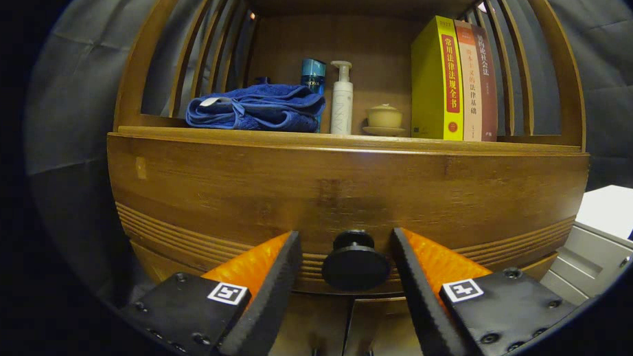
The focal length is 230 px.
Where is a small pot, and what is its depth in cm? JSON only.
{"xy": [386, 117], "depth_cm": 45.0}
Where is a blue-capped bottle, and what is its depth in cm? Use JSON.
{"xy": [312, 67], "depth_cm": 45.8}
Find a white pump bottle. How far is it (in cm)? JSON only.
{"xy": [343, 87], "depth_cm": 47.8}
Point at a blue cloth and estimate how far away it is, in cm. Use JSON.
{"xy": [267, 106], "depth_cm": 25.0}
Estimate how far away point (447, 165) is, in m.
0.139
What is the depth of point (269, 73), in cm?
52.8
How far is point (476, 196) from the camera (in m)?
0.141
